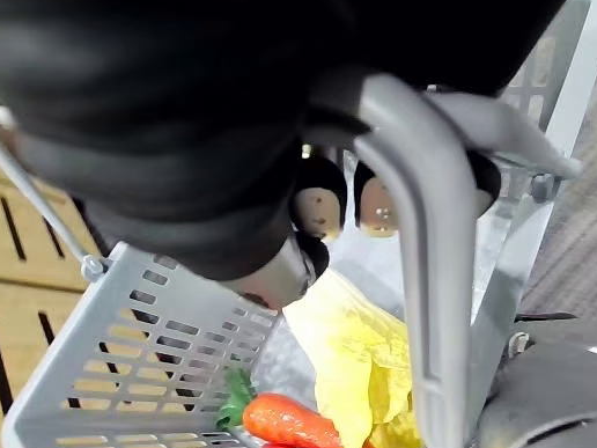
- The basket handle at (417, 247) — depth? Use cm.
- 6.4 cm
- I'd like the distance from the camera to pixel (415, 390). Use cm.
- 8.6 cm
- State how much farther from the camera pixel (230, 416) is than pixel (520, 274). Use cm.
- 19.0 cm
- Which object has the greater depth, pixel (35, 35) or pixel (583, 401)?
- Pixel (583, 401)
- Report the point-to-point distance between pixel (520, 274) and the basket handle at (417, 247). Use cm.
- 10.8 cm
- Does pixel (441, 353) fall at a range of less than 10 cm from the camera?
- Yes
- How far away from the viewer does pixel (281, 215) sit? Use cm.
- 7.6 cm
